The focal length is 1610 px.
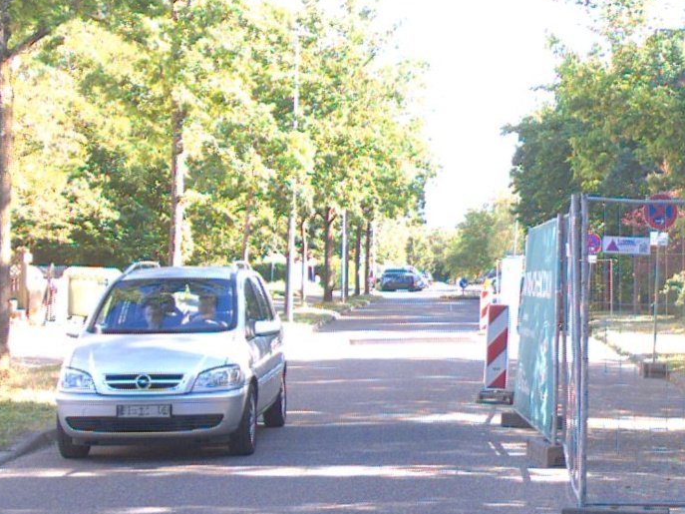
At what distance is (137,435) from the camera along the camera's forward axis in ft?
46.6

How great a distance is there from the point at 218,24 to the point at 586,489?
22.2m

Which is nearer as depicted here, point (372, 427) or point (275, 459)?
point (275, 459)

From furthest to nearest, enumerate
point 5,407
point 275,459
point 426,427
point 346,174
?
point 346,174 → point 5,407 → point 426,427 → point 275,459

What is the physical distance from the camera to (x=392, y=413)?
60.0ft

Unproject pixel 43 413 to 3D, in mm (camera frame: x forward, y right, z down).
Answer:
(17387, -3118, 1569)

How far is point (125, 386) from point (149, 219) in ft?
176

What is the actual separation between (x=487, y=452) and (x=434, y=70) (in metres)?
65.9

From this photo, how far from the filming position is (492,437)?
15.4 m

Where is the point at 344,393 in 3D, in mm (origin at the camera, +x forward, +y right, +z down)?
(21676, 28, 1743)

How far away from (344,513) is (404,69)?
67857mm

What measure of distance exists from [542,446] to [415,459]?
111cm

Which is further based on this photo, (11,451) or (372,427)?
(372,427)

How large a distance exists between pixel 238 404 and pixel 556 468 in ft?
9.60

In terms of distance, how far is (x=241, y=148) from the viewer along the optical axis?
44.9m

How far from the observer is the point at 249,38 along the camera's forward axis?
117 feet

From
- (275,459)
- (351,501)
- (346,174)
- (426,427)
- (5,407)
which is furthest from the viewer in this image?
(346,174)

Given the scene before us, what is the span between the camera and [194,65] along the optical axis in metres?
29.6

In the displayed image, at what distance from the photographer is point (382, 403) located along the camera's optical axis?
19.7 m

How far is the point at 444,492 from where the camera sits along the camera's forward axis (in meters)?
11.6

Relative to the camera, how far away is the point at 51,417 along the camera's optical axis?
1713 cm

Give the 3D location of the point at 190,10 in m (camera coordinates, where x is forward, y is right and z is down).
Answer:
(31.38, -2.86, -4.50)

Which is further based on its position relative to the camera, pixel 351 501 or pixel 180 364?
pixel 180 364
